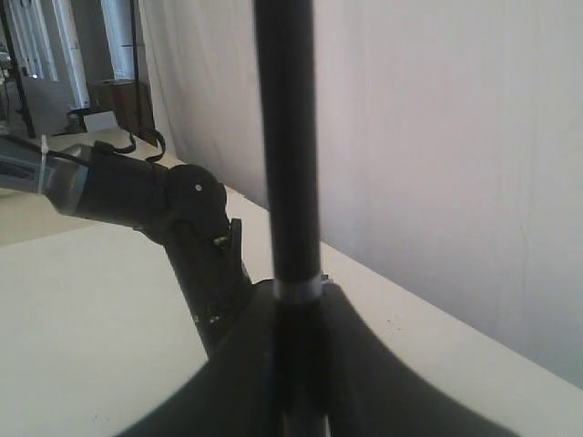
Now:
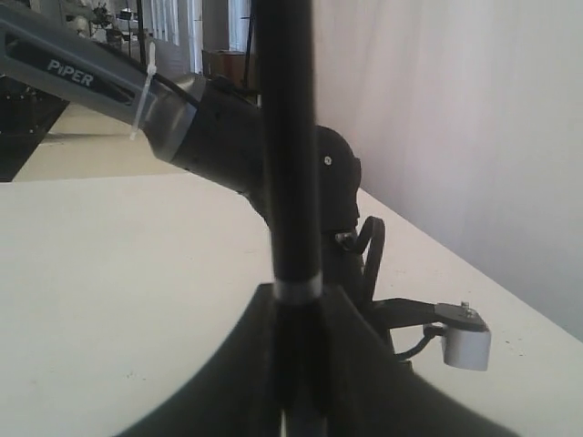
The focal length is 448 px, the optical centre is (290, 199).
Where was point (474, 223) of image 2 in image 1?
[360, 226]
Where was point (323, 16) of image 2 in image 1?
[206, 49]
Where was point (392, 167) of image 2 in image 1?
hidden
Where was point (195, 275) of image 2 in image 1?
[131, 320]
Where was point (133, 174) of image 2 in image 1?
[44, 231]
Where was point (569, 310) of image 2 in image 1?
[435, 285]
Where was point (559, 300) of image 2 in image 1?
[428, 278]
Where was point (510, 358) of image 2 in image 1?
[391, 333]
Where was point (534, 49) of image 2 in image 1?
[378, 86]
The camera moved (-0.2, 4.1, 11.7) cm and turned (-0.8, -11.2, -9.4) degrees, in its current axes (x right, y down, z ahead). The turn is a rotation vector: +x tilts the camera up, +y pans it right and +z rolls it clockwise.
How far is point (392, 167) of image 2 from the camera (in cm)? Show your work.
Match in image 1: hidden, so can't triangulate
Estimated depth ≈ 109.3 cm
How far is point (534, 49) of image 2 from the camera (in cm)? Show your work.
Match in image 1: (378, 86)
Lens distortion: small
Without the rotation = (378, 86) rotated by (0.8, 11.2, 9.4) degrees = (494, 96)
Shift in y = 96 - 49 = 47 px
Pixels from centre = 96 - 199 = -103 px
Depth = (focal length · move down - pixels from centre · move ahead) / shift = (448 · 4.1 - (-103) · 11.7) / 47 = (1836.8 - (-1205.1)) / 47 = 3041.9 / 47 = 64.7 cm
